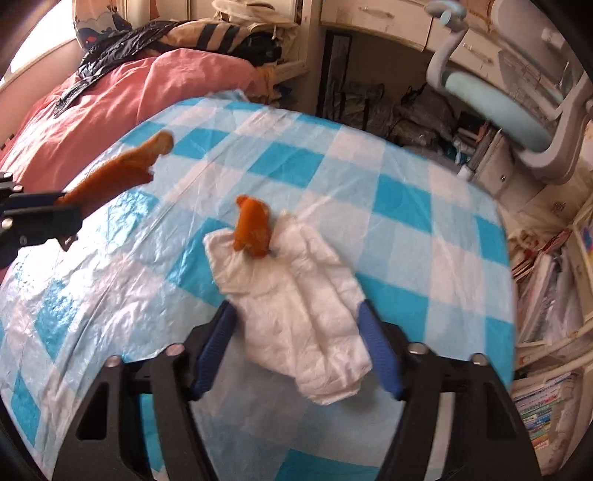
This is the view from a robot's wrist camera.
How far into the scene is the point at <333, 397>, counting from the camera? [centimeters] Just the number.
Answer: 9.2
The point at <405, 162> — depth? [centimeters] Just the number.
Answer: 21.7
What is the depth value of the crumpled white tissue at <300, 307>? [centimeters] Just the number.
Answer: 11.3
How much greater is the camera distance to the point at <231, 217> than to the point at <209, 353>? [centimeters] Just the number.
Answer: 8.2
Depth-wise, the point at <223, 279> or the point at <457, 232>: which comes first?
Answer: point at <223, 279>
i need the depth for the point at <274, 325>
[centimeters] Just the number.
Answer: 11.1
